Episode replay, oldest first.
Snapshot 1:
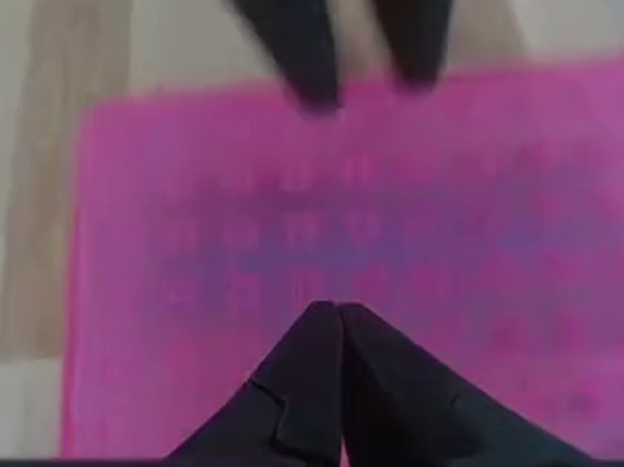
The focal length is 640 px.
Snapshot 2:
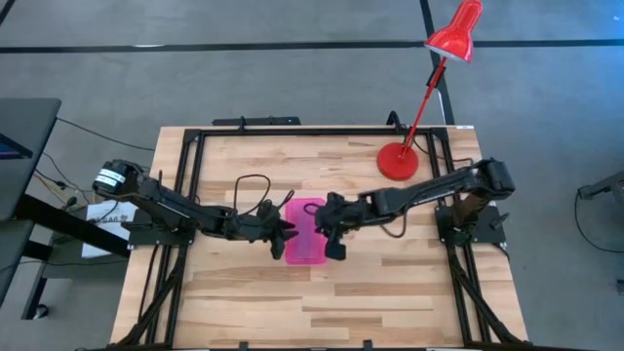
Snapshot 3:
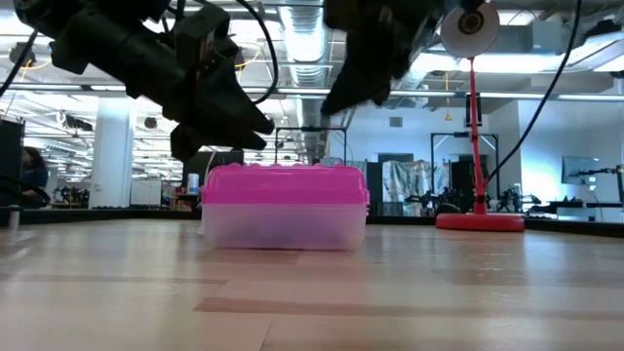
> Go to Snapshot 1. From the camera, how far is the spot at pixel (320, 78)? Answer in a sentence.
The spot at pixel (320, 78) is at a depth of 14.5 centimeters.
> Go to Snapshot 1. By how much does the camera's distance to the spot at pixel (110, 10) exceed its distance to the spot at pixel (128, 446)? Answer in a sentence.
Behind the spot at pixel (128, 446), at a greater camera distance, sits the spot at pixel (110, 10), by 6.8 centimeters.
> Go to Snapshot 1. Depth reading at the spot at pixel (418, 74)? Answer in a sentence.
Measured from the camera, the spot at pixel (418, 74) is 16.3 centimeters away.
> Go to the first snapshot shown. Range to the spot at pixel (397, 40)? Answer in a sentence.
The camera sees the spot at pixel (397, 40) at a depth of 16.2 centimeters.
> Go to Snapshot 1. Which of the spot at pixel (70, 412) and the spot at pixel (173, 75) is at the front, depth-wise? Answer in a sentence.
Looking at the spot at pixel (70, 412) and the spot at pixel (173, 75), what sits nearer the lens is the spot at pixel (70, 412).
